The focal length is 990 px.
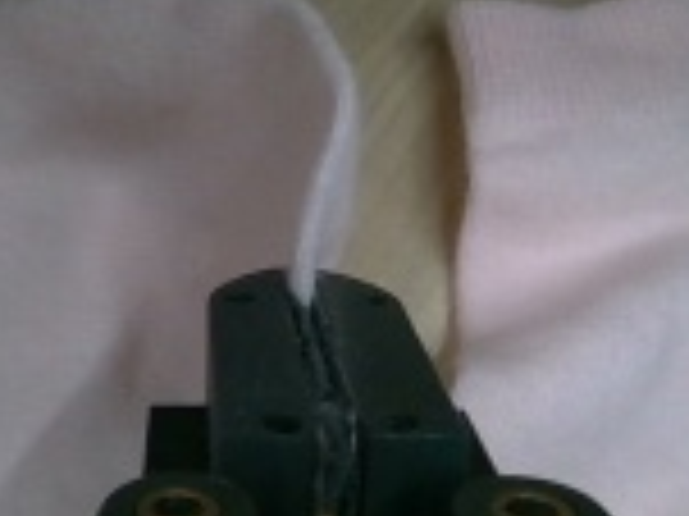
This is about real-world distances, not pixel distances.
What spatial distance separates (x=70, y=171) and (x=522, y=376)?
65 millimetres

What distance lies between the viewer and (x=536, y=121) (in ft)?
0.45

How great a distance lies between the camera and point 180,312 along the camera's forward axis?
0.413ft

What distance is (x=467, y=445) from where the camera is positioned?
0.08 metres

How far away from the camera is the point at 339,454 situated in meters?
0.08

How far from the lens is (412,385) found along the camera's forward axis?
3.36 inches

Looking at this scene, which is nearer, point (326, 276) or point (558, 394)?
point (326, 276)

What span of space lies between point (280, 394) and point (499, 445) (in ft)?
0.17

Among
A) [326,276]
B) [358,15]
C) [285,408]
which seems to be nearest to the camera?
[285,408]

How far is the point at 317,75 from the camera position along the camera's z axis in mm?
136

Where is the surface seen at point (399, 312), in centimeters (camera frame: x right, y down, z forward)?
(0.5, 0.5, 9.9)

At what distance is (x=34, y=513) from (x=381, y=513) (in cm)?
5.5

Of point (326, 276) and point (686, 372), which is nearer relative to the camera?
point (326, 276)

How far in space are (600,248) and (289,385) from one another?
6.9 cm

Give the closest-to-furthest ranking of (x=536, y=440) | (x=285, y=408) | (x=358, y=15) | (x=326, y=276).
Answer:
(x=285, y=408)
(x=326, y=276)
(x=536, y=440)
(x=358, y=15)

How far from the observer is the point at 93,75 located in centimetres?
13.7

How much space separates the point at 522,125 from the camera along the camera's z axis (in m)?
0.14

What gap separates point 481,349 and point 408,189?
0.081ft

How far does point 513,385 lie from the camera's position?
0.13 metres

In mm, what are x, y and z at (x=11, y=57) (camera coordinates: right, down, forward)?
(-47, -28, 135)

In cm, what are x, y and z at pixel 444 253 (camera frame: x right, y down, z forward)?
(1.3, 0.0, 14.0)

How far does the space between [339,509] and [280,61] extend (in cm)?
7.6
